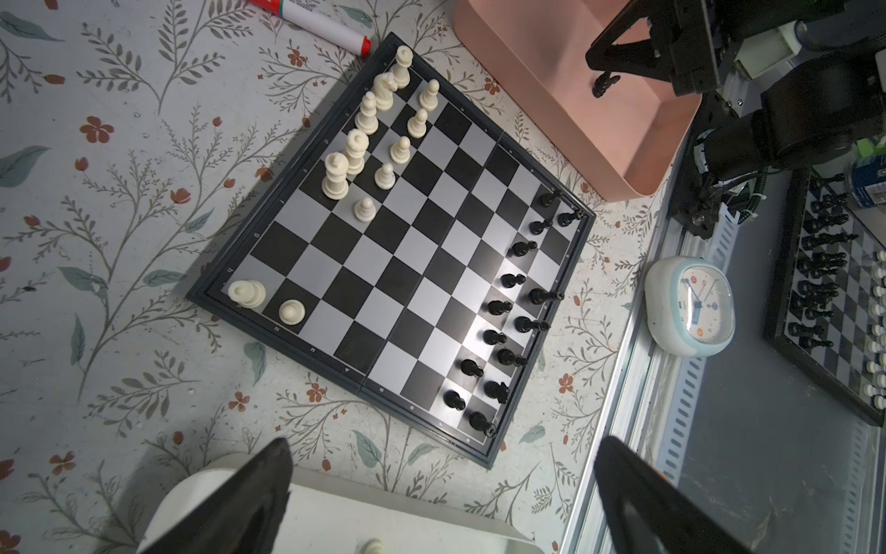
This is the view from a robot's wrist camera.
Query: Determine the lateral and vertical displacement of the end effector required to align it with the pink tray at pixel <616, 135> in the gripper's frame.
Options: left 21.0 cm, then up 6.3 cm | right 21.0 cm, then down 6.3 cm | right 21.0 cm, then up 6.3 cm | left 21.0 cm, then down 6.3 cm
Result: right 21.0 cm, then up 6.3 cm
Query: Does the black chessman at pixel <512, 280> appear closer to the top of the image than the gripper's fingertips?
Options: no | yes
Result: yes
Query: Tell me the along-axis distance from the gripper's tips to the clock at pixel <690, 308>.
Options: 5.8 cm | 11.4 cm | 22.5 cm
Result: 22.5 cm
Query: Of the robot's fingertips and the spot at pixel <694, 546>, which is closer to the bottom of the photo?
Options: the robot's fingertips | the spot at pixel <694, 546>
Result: the spot at pixel <694, 546>
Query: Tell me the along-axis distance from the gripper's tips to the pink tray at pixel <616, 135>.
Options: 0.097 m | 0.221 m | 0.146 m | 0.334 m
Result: 0.334 m
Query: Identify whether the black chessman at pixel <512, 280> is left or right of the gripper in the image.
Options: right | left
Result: right
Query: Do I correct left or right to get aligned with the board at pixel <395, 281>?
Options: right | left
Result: left
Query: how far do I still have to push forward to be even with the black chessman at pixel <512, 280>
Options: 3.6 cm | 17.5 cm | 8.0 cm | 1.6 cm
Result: 17.5 cm
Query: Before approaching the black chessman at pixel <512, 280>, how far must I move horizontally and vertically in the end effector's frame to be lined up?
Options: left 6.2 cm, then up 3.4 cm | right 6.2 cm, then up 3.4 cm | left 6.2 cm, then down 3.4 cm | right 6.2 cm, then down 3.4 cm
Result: right 6.2 cm, then down 3.4 cm
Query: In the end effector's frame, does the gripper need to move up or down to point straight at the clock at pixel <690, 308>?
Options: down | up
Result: down
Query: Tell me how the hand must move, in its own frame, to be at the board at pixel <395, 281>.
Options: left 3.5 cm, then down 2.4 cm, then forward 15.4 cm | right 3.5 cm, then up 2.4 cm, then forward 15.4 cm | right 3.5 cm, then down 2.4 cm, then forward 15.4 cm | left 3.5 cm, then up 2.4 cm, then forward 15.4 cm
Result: left 3.5 cm, then down 2.4 cm, then forward 15.4 cm
